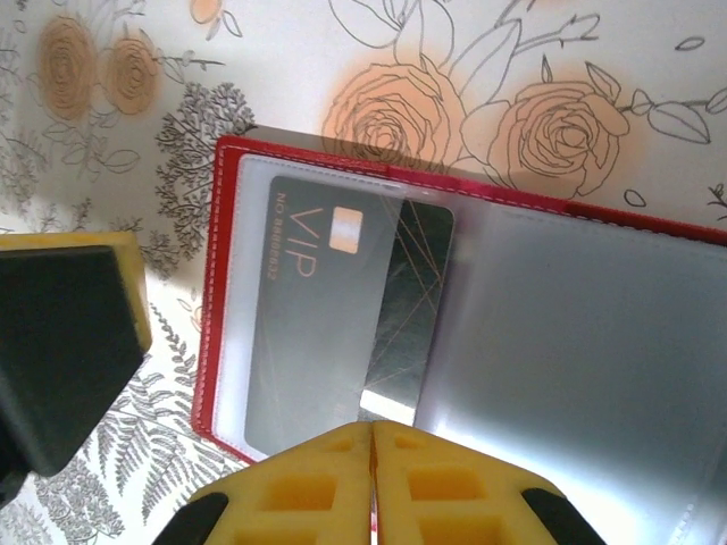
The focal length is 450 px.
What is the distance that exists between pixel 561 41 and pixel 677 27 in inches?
0.81

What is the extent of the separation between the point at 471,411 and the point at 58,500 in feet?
0.773

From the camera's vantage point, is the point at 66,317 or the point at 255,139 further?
the point at 255,139

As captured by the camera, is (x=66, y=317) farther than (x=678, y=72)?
Yes

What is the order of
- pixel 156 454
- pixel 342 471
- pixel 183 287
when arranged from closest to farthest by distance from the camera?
pixel 342 471
pixel 183 287
pixel 156 454

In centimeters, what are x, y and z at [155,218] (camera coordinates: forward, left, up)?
(16.3, 7.8, 2.0)

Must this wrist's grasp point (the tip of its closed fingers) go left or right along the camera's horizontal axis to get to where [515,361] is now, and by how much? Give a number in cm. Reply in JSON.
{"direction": "right", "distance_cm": 3.4}

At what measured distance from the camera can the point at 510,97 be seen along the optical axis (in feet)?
0.328

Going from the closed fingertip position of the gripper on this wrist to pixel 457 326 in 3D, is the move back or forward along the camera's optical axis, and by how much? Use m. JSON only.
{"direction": "forward", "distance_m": 0.018}

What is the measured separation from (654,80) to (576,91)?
0.014 metres

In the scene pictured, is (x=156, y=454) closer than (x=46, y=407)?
No

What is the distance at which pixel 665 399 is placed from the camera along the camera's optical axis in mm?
92

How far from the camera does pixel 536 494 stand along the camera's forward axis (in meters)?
0.062

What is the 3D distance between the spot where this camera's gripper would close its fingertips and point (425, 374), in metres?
0.029

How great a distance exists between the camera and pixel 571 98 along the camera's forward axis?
0.310 ft

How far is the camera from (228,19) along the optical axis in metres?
0.135

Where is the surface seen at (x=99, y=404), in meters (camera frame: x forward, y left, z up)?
(0.119, 0.073, -0.036)

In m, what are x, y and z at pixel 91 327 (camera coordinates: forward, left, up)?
(0.113, 0.071, -0.014)

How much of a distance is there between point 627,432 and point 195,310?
13.6cm

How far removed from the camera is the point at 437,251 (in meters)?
0.111

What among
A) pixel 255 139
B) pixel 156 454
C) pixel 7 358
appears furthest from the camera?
pixel 156 454

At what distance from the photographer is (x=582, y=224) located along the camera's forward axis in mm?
95

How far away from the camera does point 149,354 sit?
17.6 cm

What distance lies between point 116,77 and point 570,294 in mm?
171

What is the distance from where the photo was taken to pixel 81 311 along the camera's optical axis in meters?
0.109

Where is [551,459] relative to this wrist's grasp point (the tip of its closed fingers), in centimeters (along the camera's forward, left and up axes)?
(1.2, -4.3, -0.9)
